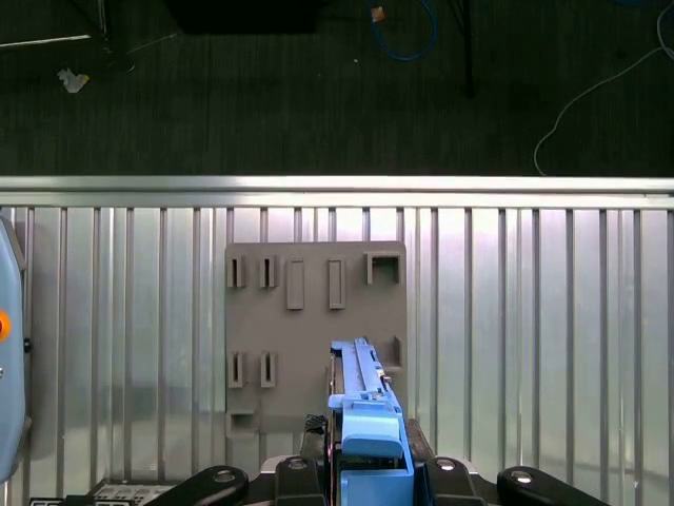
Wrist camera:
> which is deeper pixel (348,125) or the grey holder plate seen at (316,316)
pixel (348,125)
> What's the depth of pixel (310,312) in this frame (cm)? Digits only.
47.4
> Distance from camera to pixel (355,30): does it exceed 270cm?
No.
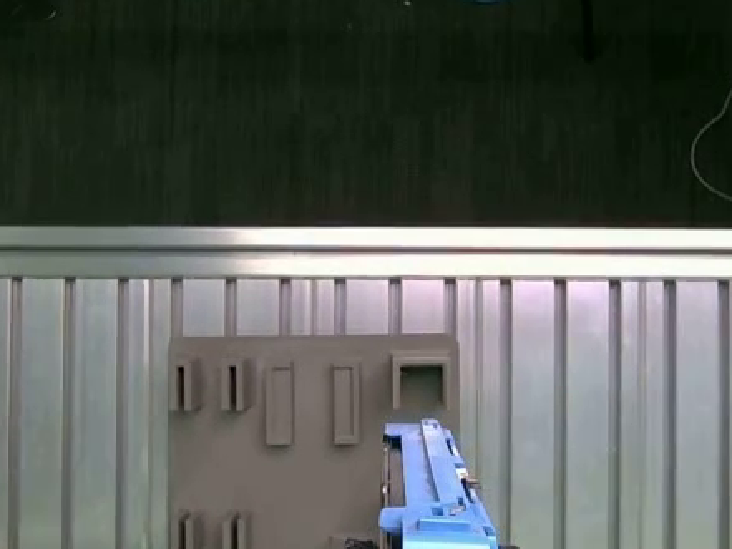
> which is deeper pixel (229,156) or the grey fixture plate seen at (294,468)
pixel (229,156)
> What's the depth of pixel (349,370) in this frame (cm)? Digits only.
45.9
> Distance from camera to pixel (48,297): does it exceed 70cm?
No.
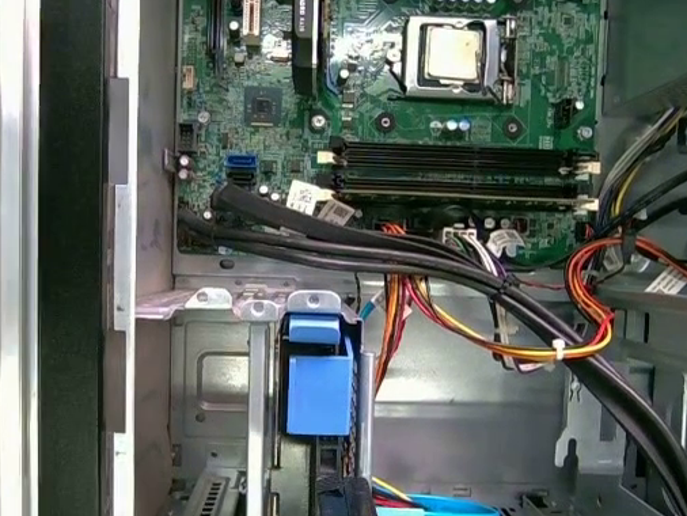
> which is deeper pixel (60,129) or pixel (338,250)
pixel (338,250)
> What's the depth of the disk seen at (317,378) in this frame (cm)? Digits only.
17.3
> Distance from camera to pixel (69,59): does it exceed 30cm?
No.
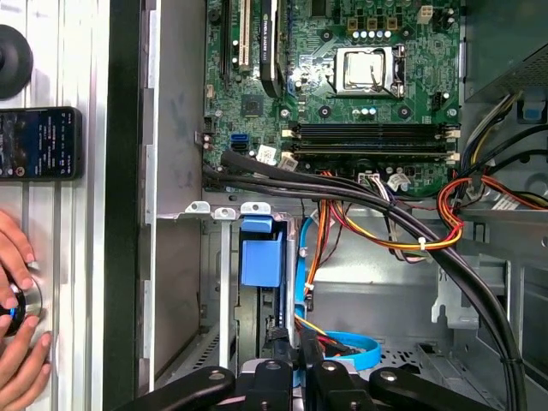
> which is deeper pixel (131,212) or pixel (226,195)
pixel (226,195)
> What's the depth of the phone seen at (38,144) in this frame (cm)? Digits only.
36.5
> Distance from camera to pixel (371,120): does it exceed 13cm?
Yes.
